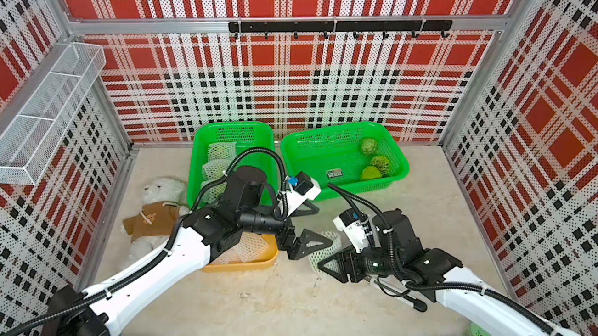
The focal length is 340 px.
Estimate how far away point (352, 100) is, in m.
1.16
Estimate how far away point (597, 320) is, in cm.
69.8
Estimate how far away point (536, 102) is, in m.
0.85
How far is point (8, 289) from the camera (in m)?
0.72
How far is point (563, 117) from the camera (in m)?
0.77
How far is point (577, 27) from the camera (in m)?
0.74
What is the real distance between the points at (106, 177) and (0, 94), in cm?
47.6
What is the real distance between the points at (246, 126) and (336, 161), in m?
0.34
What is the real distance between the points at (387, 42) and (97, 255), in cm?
105.0
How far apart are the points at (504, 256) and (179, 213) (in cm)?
93.7
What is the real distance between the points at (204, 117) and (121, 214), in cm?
43.1
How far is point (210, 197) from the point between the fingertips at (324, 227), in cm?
24.2
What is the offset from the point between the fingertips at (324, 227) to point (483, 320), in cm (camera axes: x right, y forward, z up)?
20.7, -19.1, -10.8
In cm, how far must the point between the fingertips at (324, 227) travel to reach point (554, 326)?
37.4
